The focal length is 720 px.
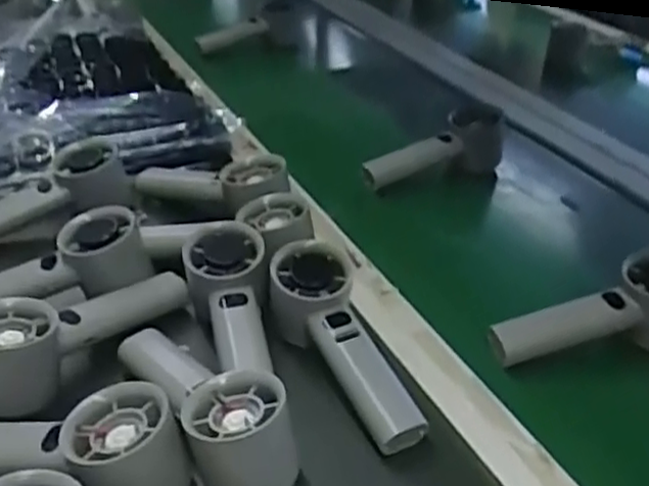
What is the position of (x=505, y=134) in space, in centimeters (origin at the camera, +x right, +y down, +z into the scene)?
(19.4, -11.6, 76.6)

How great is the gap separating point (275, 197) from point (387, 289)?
0.118 metres

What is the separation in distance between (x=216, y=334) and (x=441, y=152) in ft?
1.161

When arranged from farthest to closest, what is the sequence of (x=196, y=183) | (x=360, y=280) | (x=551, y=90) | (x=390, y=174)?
1. (x=551, y=90)
2. (x=390, y=174)
3. (x=196, y=183)
4. (x=360, y=280)

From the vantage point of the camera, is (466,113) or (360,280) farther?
(466,113)

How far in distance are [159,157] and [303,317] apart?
31.5 cm

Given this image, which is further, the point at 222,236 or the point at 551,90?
the point at 551,90

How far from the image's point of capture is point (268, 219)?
1.898 feet

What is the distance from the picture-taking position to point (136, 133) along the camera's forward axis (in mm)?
720

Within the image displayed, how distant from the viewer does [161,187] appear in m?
0.676

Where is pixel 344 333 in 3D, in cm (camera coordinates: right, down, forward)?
(1.4, 6.0, 47.7)

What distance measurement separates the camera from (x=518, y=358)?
50.5cm

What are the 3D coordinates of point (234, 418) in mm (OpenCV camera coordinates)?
(-50, 97, 401)

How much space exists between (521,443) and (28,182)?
1.564 feet

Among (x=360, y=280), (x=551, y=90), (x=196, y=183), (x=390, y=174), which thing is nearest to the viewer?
(x=360, y=280)

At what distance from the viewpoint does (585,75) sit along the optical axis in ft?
3.928

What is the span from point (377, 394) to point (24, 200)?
1.284 ft

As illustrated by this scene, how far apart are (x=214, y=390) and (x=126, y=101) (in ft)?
1.392

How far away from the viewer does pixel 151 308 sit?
529 millimetres

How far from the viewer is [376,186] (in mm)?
747

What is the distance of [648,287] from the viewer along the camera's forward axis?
20.56 inches

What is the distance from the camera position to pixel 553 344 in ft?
1.672

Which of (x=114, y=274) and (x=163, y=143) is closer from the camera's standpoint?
(x=114, y=274)
